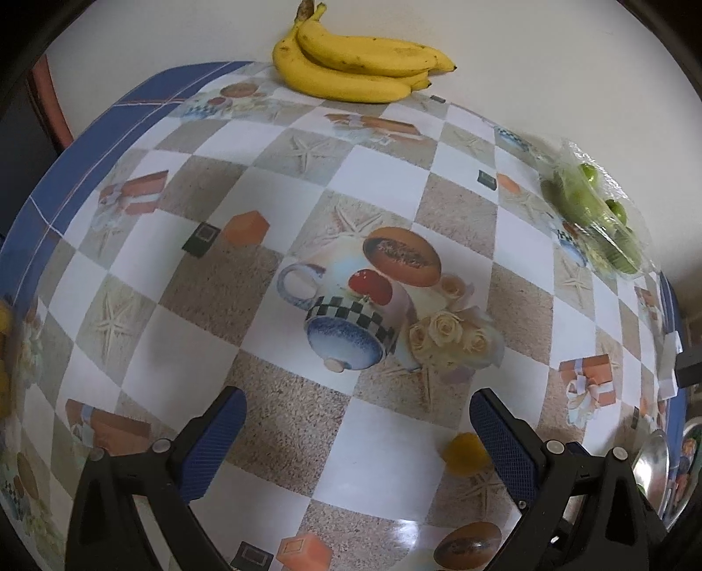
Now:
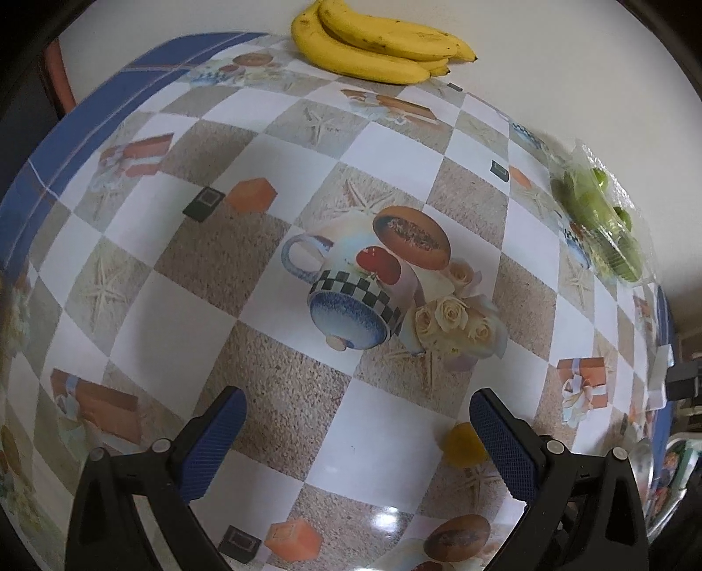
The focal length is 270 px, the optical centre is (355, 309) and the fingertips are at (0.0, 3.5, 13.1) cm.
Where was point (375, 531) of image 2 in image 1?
[384, 542]
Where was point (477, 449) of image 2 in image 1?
[481, 457]
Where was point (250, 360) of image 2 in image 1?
[253, 386]
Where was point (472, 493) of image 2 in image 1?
[479, 501]
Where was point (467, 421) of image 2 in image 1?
[468, 430]
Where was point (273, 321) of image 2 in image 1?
[273, 348]
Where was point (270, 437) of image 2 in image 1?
[277, 457]
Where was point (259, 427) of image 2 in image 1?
[266, 447]
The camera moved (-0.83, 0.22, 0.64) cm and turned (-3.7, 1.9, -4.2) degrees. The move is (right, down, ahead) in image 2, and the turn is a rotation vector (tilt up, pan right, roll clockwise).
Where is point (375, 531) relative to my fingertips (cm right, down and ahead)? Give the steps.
Match in image 1: (384, 542)
Lens distortion: too large to triangulate
Depth ≈ 11.2 cm
Right of the camera ≈ 1.1 cm
Down from the camera ≈ 12.3 cm
Offset = (right, down, depth) − fingertips = (1.1, 12.3, 11.2) − (0.0, 3.5, 13.1) = (1.1, 8.8, -1.9) cm
Between the fingers? no
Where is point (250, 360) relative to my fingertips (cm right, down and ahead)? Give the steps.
Match in image 1: (253, 386)
Lens distortion: too large to triangulate
Depth ≈ 12.6 cm
Right of the camera ≈ -5.3 cm
Down from the camera ≈ 2.6 cm
Offset = (right, down, depth) − fingertips = (-5.3, 2.6, 12.6) − (0.0, 3.5, 13.1) = (-5.3, -0.9, -0.5) cm
Between the fingers? no
